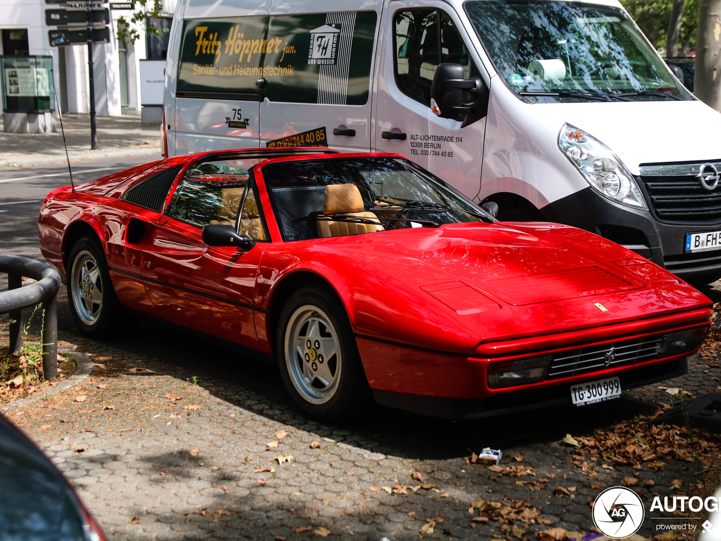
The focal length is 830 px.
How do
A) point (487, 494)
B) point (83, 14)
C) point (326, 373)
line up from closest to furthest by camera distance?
point (487, 494), point (326, 373), point (83, 14)

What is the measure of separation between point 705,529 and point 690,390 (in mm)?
2038

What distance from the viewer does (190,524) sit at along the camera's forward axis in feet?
10.8

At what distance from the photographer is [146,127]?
3244 cm

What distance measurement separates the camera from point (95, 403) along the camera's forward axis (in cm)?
473

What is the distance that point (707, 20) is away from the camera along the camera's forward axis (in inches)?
383

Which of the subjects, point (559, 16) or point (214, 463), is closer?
point (214, 463)

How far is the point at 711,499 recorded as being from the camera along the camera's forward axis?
337cm

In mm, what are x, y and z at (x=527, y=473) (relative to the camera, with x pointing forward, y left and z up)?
(3721, -751, -913)

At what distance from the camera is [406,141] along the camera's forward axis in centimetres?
727

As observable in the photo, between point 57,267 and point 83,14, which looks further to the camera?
point 83,14

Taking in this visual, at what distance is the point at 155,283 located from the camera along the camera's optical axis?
17.7 feet

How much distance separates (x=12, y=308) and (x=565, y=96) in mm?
4317

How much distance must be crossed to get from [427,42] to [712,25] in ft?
14.6

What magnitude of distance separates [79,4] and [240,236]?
19.2 meters

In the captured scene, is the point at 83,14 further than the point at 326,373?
Yes

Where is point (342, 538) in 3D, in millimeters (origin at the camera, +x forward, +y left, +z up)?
(3166, 69, -1022)

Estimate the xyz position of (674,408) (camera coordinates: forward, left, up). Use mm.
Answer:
(4351, -1663, -730)

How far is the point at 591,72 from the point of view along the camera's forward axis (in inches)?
271

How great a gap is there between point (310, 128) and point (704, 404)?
4966 millimetres

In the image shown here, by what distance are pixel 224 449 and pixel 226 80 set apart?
6.06m

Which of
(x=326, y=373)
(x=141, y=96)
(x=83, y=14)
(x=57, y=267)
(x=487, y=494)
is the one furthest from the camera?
(x=141, y=96)

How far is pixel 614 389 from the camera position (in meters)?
3.99
